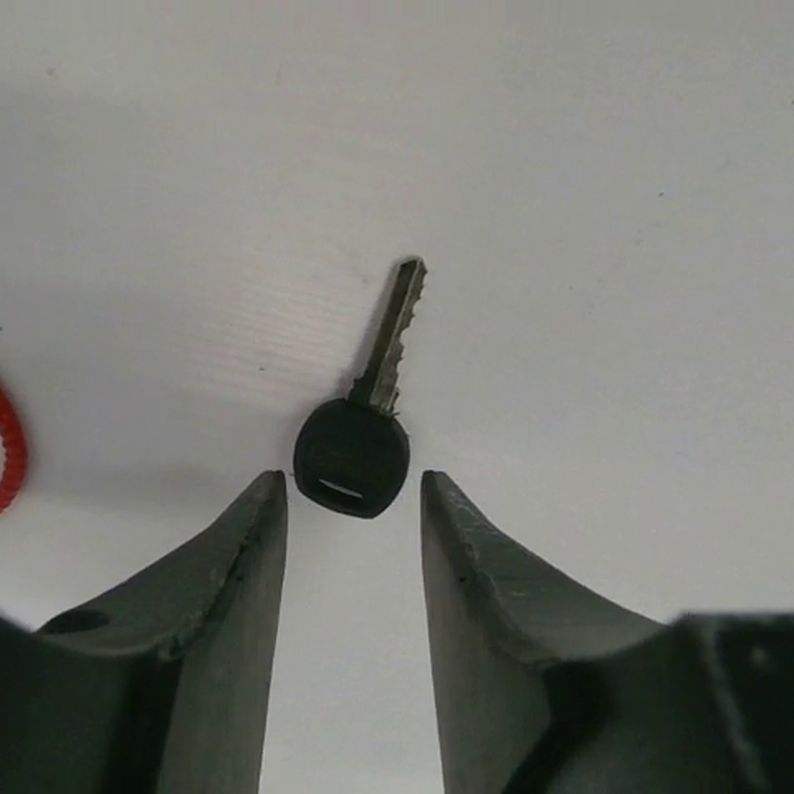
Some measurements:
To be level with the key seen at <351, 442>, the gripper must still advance 14 mm.
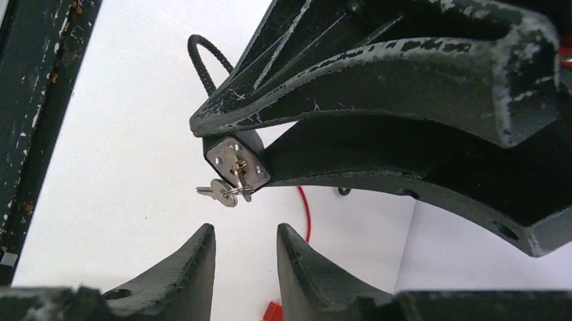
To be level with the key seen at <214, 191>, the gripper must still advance 15 mm.
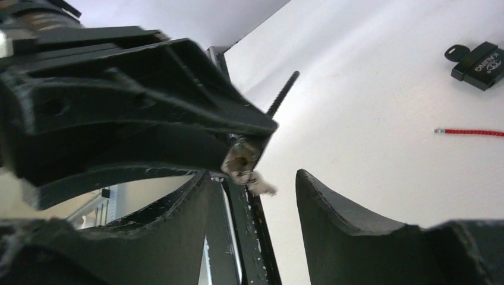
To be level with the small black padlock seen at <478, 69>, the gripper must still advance 212 mm.
